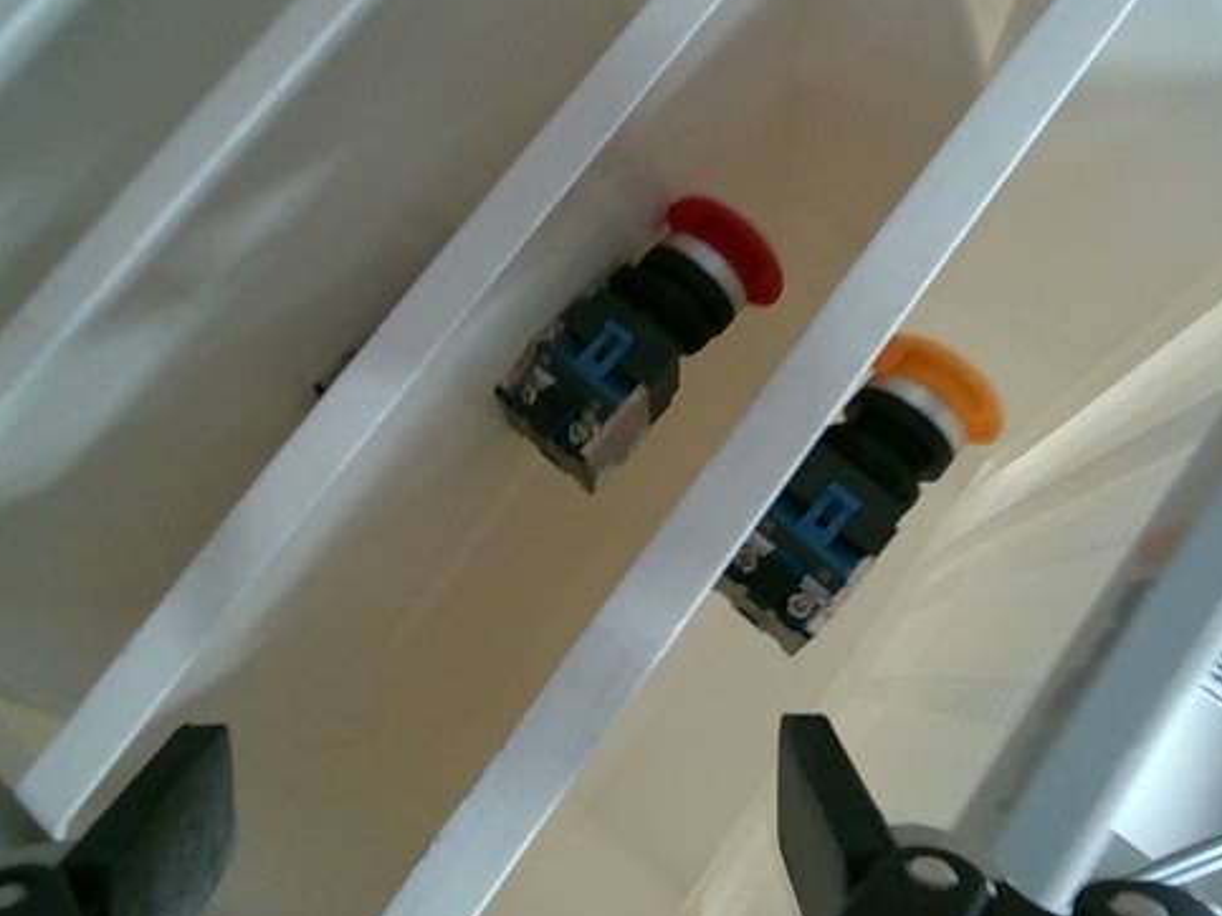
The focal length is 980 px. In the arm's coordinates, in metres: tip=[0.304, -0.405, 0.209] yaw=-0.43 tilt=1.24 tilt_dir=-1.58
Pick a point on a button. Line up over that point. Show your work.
Button: at (861, 489)
Spot straight below the gripper: (284, 544)
Offset right in the image ≈ 0.108 m
Offset up in the image ≈ -0.073 m (measured in the arm's xy plane; from this camera angle, the point appears above the landing spot)
Image right, in the arm's axes = (cos(yaw), sin(yaw)) = (cos(-0.43), sin(-0.43)) = (0.909, -0.417)
Image up, in the arm's axes = (-sin(yaw), cos(yaw)) = (0.417, 0.909)
Move = offset right · image right + offset up · image up = 0.108 · (0.909, -0.417) + (-0.073) · (0.417, 0.909) = (0.068, -0.111) m
New position = tip + move = (0.304, -0.405) + (0.068, -0.111) = (0.372, -0.516) m
Length of the move = √(0.068² + (-0.111)²) = 0.130 m
Lined up already (within 0.02 m)? 0.130 ≥ 0.02, so no
